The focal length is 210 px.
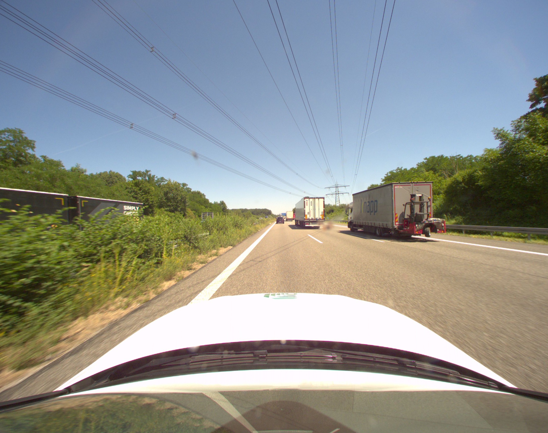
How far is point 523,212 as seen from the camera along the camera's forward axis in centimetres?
1578

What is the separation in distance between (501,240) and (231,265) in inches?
605

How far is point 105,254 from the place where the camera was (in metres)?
4.35

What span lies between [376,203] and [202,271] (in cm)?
1354

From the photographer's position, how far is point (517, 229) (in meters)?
11.8

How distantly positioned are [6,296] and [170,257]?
125 inches

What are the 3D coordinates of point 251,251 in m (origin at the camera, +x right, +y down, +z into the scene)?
(-1.21, 1.62, 9.38)

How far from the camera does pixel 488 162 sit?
16705mm

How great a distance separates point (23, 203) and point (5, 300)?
1633 cm

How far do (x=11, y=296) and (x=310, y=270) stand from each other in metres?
5.34

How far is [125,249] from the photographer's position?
460 cm

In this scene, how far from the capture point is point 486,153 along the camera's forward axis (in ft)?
63.5

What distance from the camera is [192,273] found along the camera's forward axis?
5719 mm

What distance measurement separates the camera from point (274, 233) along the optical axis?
19.5 meters

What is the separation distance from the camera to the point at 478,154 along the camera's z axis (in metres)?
19.8

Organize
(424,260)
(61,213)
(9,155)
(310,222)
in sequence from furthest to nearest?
(9,155) > (310,222) > (424,260) > (61,213)

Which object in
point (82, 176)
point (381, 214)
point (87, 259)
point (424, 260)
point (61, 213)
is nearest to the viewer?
point (61, 213)

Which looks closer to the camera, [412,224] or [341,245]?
[341,245]

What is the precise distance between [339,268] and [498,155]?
65.2 ft

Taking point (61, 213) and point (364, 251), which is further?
point (364, 251)

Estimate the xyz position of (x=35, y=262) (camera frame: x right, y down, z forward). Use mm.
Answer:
(-3213, 616, 2719)

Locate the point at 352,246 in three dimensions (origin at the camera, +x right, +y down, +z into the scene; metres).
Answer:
(3.72, 1.55, 10.25)

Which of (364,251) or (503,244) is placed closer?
(364,251)
